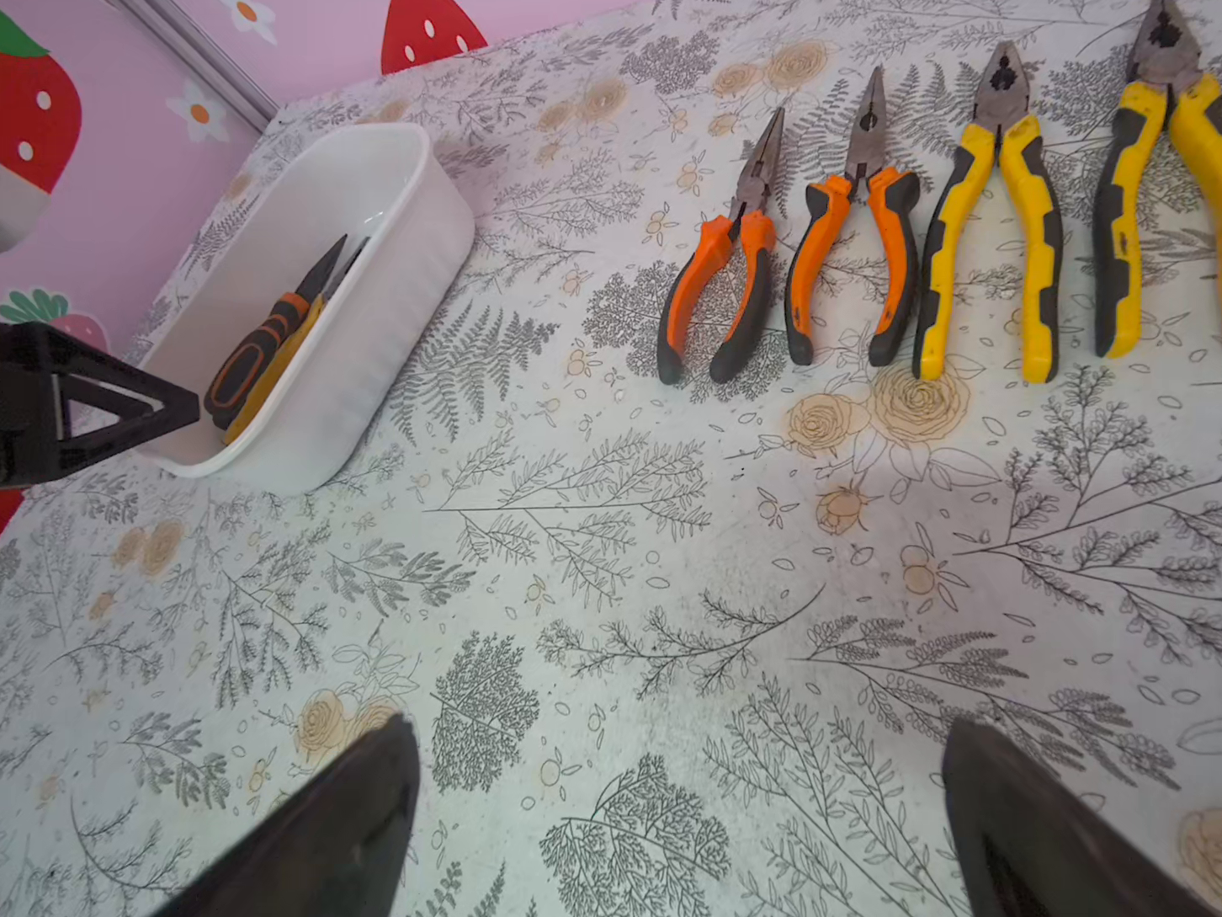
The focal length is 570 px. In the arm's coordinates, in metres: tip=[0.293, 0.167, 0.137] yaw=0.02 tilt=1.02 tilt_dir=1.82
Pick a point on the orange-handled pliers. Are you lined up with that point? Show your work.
Orange-handled pliers: at (754, 226)
Going straight down, the gripper lands at: (799, 778)
Offset right in the picture ≈ 0.005 m (measured parallel to the ground, though from here the point appears left of the landing spot)
Offset up in the picture ≈ 0.228 m
Picture right, in the arm's axes = (cos(yaw), sin(yaw)) = (cos(0.02), sin(0.02)) = (1.000, 0.020)
Picture up, in the arm's axes = (-sin(yaw), cos(yaw)) = (-0.020, 1.000)
Move = offset right * picture right + offset up * picture up = 0.005 * (1.000, 0.020) + 0.228 * (-0.020, 1.000) = (0.000, 0.228) m
New position = tip + move = (0.293, 0.167) + (0.000, 0.228) = (0.293, 0.395) m
Length of the move = sqrt(0.000^2 + 0.228^2) = 0.228 m
Lined up (within 0.02 m)? 0.228 >= 0.02, so no
